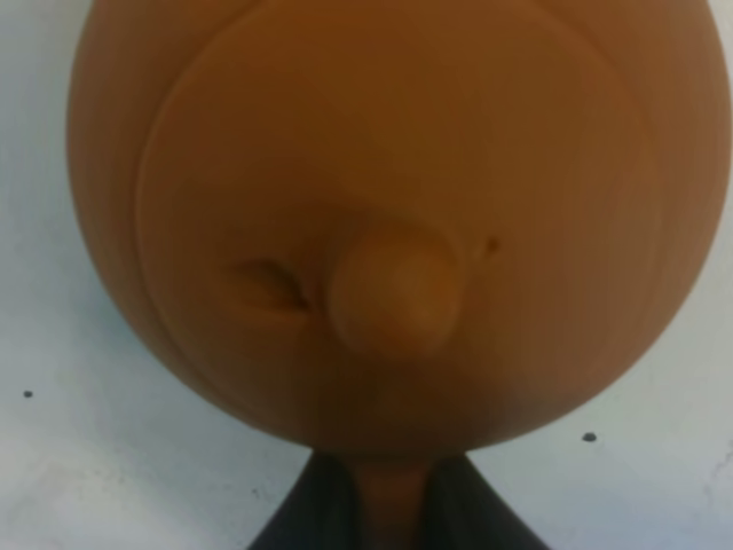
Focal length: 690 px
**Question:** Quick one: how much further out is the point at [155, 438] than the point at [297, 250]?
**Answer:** 8.3 cm

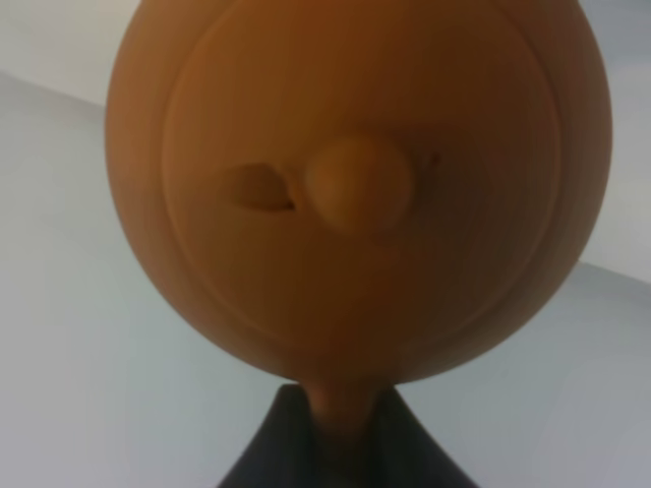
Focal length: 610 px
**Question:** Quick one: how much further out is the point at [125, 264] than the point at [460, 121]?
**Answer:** 32.8 cm

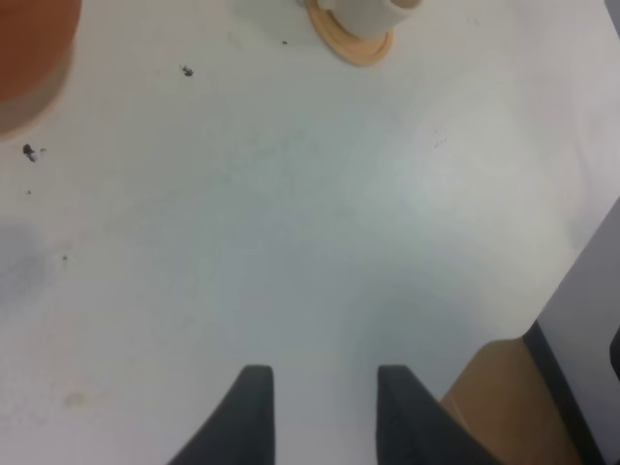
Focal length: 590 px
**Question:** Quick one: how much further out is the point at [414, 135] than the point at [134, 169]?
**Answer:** 12.7 cm

